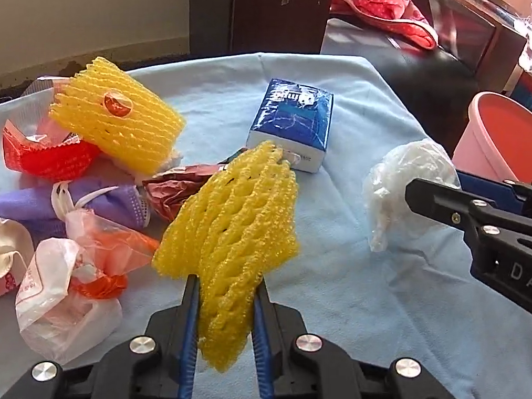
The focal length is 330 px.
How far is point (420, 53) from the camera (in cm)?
67.2
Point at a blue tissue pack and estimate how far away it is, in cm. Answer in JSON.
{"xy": [294, 112], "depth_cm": 21.9}
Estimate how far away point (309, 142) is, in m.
0.205
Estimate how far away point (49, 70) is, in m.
1.120
